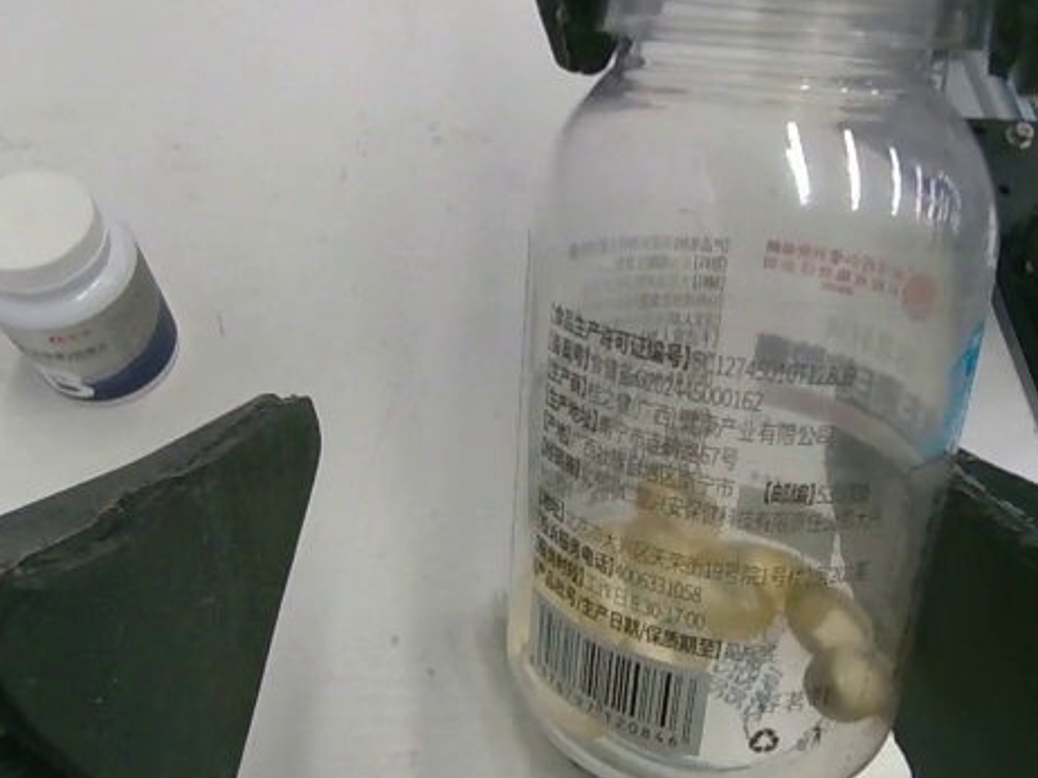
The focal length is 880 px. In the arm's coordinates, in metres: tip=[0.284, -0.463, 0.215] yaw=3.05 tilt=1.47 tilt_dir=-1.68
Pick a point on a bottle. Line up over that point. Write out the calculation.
Bottle: at (762, 232)
Where the gripper would land: (567, 416)
Offset right in the picture: about 0.009 m
Offset up in the picture: about -0.021 m (as if seen from straight overhead; perspective puts the point's pixel above the landing spot)
Picture right, in the arm's axes = (cos(yaw), sin(yaw)) = (cos(3.05), sin(3.05)) = (-0.996, 0.091)
Picture up, in the arm's axes = (-sin(yaw), cos(yaw)) = (-0.091, -0.996)
Move = offset right * picture right + offset up * picture up = 0.009 * (-0.996, 0.091) + (-0.021) * (-0.091, -0.996) = (-0.007, 0.022) m
Target = tip + move = (0.284, -0.463) + (-0.007, 0.022) = (0.277, -0.441) m
Length of the move = sqrt((-0.007)^2 + 0.022^2) = 0.023 m
Lined up to begin with (within 0.02 m)? 0.023 >= 0.02, so no
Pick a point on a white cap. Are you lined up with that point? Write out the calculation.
White cap: at (34, 232)
Where the gripper would land: (567, 416)
Offset right in the picture: about -0.156 m
Offset up in the picture: about 0.100 m
Picture right, in the arm's axes = (cos(yaw), sin(yaw)) = (cos(3.05), sin(3.05)) = (-0.996, 0.091)
Picture up, in the arm's axes = (-sin(yaw), cos(yaw)) = (-0.091, -0.996)
Move = offset right * picture right + offset up * picture up = -0.156 * (-0.996, 0.091) + 0.100 * (-0.091, -0.996) = (0.146, -0.114) m
Target = tip + move = (0.284, -0.463) + (0.146, -0.114) = (0.430, -0.577) m
Length of the move = sqrt(0.146^2 + (-0.114)^2) = 0.185 m
Lined up (within 0.02 m)? 0.185 >= 0.02, so no
